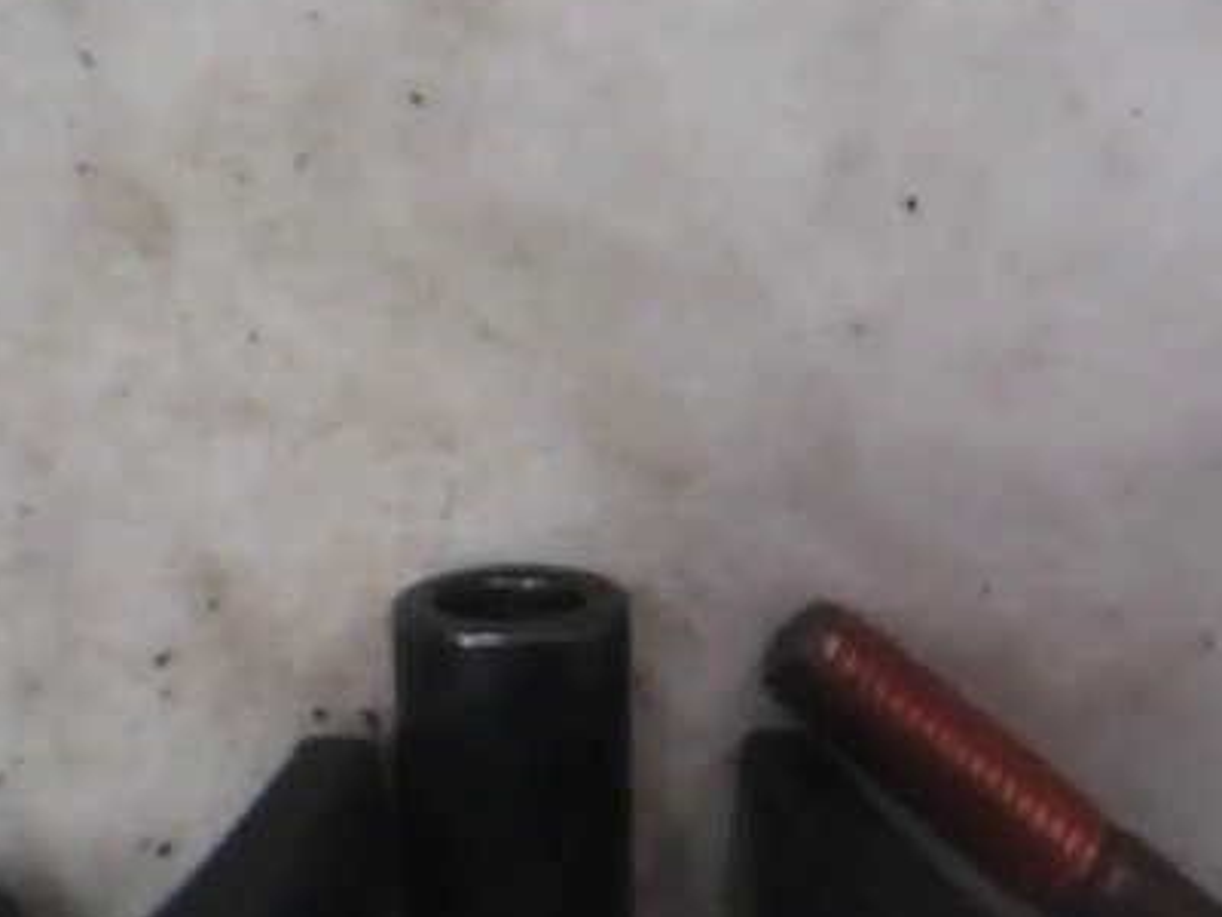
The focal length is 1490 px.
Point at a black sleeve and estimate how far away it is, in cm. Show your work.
Position in the image: (508, 820)
Edges: (398, 820), (633, 820)
Span in the image = 633 − 398 = 235 px
True span ≈ 1.7 cm
Distance = focal length × true span ÷ span in the image = 1490 × 1.7 ÷ 235 = 10.8 cm
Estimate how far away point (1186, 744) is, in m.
0.122
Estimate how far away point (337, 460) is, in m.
0.118
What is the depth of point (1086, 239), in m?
0.115
